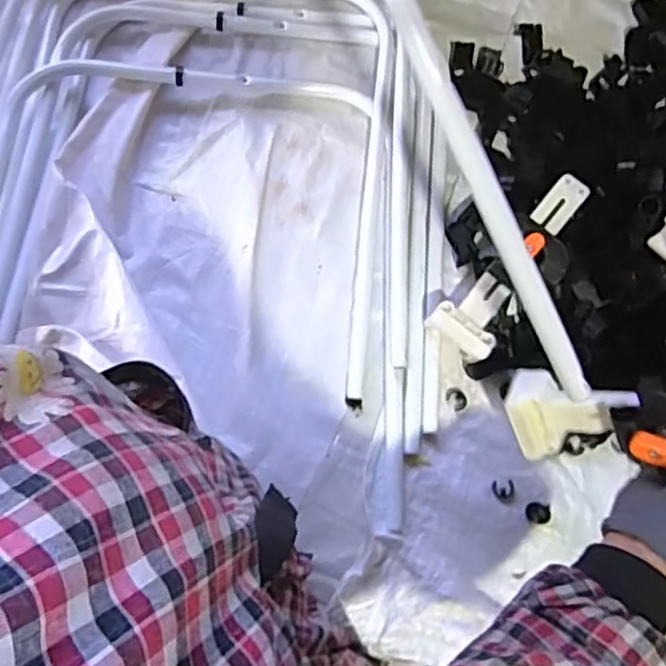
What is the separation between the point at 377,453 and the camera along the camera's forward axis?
2.035ft

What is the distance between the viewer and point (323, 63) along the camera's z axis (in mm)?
734

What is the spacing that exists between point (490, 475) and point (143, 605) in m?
0.464

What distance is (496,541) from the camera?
610 mm

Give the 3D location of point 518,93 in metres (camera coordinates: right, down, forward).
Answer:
(0.202, -0.264, 0.718)

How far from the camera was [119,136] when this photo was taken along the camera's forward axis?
68.7 cm

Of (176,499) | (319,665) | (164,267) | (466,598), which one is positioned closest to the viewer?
(176,499)

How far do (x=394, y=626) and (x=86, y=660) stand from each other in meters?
0.447

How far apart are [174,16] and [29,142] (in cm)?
21.5

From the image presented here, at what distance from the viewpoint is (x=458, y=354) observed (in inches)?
25.18

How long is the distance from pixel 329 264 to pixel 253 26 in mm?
296

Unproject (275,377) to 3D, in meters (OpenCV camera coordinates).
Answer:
(-0.056, 0.042, 0.634)

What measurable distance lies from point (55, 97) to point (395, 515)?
1.794 ft

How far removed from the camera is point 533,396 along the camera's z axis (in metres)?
0.518

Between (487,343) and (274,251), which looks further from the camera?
(274,251)

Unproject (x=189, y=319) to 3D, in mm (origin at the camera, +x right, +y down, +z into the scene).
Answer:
(-143, -14, 653)

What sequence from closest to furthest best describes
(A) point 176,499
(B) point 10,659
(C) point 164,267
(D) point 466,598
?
(B) point 10,659
(A) point 176,499
(D) point 466,598
(C) point 164,267

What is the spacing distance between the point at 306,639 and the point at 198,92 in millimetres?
550

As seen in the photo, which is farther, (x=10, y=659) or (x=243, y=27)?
(x=243, y=27)

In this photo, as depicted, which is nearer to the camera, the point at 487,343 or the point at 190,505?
the point at 190,505

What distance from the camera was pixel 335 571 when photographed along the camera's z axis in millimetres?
592

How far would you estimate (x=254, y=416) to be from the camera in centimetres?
62.0

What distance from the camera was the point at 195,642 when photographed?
0.740ft
